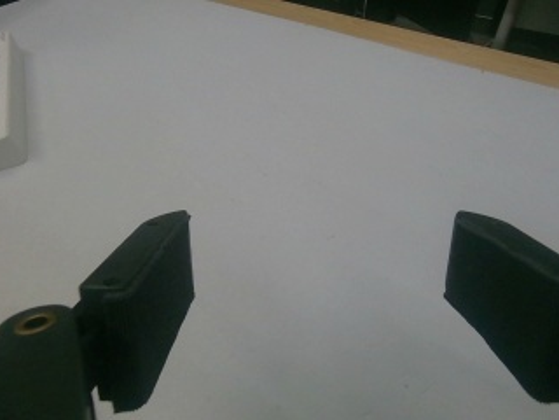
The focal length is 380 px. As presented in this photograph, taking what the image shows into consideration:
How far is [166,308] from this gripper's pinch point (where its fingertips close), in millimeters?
48

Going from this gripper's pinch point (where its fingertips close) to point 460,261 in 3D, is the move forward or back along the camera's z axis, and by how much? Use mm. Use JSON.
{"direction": "back", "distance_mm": 19}

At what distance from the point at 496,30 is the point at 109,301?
188.6 centimetres

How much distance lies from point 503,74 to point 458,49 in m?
0.063

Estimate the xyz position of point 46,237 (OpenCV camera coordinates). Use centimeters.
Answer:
(-14.0, 1.6, 22.6)

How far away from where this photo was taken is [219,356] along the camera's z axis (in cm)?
17.4

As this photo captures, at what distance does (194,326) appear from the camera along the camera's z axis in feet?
0.605

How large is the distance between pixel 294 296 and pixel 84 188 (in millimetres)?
164

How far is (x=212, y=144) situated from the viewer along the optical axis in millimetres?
286

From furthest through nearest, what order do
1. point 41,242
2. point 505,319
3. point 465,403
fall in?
point 41,242 → point 465,403 → point 505,319

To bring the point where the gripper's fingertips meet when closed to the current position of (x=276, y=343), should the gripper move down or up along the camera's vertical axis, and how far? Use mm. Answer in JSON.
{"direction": "down", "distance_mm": 56}

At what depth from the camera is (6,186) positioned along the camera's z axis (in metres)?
0.259

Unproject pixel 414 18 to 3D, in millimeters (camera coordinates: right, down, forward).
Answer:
(672, -952, 1879)

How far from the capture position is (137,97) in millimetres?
338

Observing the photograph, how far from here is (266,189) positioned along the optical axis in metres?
0.250

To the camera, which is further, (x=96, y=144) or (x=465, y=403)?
(x=96, y=144)

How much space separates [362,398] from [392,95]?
10.04 inches

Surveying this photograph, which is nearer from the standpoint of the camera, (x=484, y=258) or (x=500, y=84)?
(x=484, y=258)

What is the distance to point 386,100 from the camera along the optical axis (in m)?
0.324

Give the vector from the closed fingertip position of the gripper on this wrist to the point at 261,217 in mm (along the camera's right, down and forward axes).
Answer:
(-19, -2, 120)

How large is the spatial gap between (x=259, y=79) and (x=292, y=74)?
0.032 m

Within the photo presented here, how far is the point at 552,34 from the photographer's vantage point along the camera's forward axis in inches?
55.75

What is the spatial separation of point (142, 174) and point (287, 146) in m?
0.106

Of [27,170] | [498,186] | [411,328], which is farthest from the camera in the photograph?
[27,170]

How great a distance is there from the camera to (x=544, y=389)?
72 mm

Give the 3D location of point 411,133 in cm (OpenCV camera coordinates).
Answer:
(10.0, -5.8, 28.9)

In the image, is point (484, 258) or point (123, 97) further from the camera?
point (123, 97)
